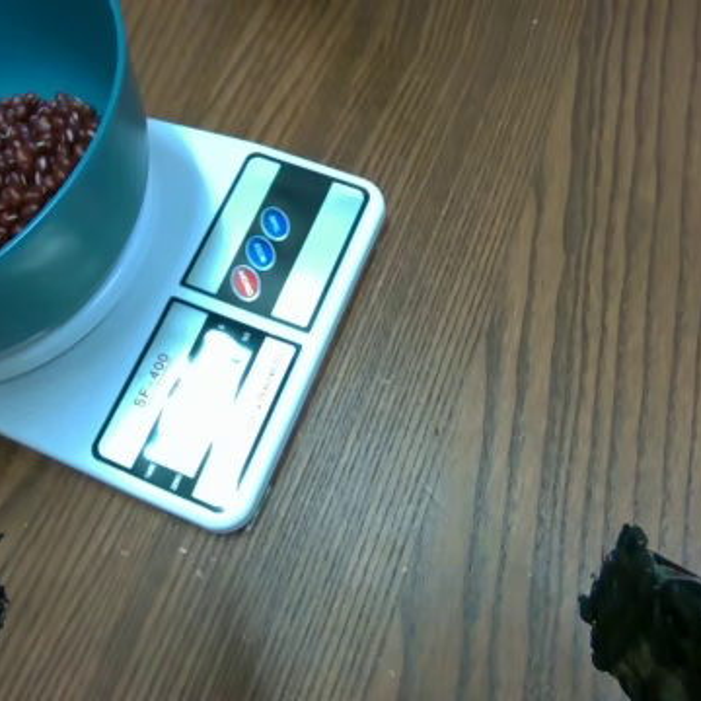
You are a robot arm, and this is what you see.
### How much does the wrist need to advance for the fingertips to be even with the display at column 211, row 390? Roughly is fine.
13 centimetres

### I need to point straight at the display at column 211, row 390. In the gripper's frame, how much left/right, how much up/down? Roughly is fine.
left 4 centimetres / down 4 centimetres

